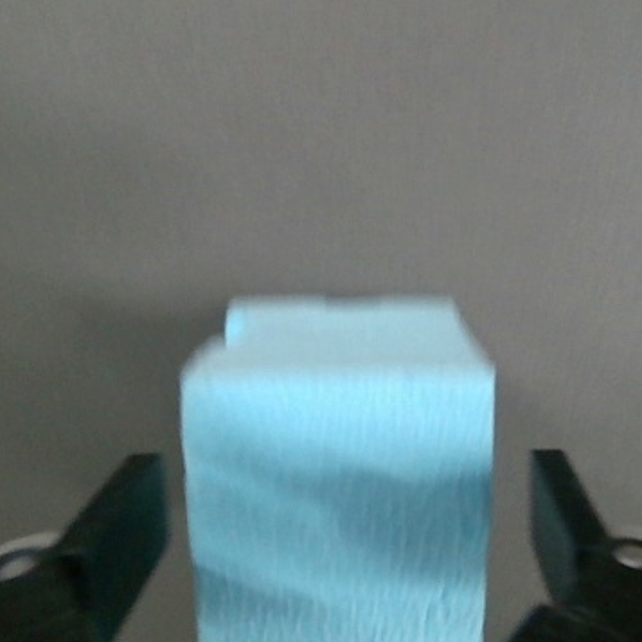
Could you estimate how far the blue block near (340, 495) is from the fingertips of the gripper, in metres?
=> Around 0.029 metres
